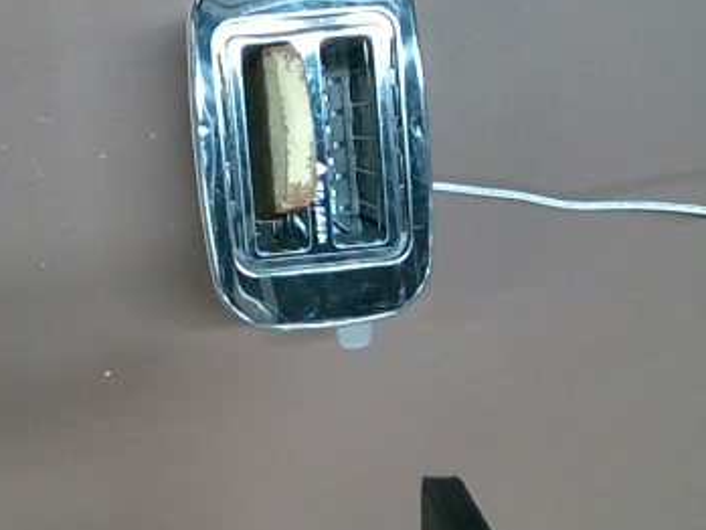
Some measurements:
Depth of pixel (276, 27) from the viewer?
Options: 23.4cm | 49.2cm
49.2cm
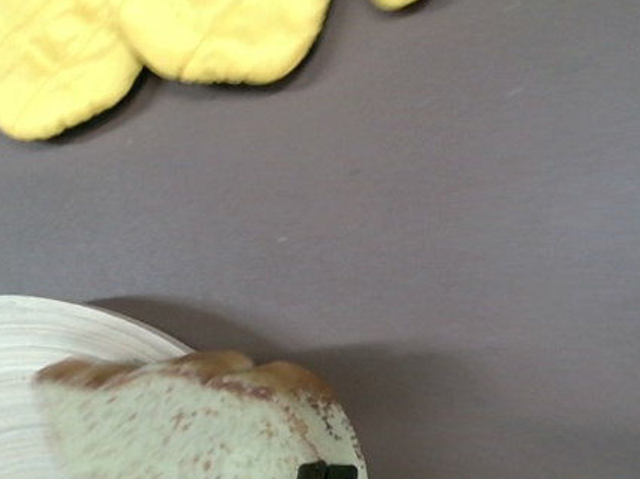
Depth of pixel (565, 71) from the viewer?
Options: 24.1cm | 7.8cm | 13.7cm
24.1cm
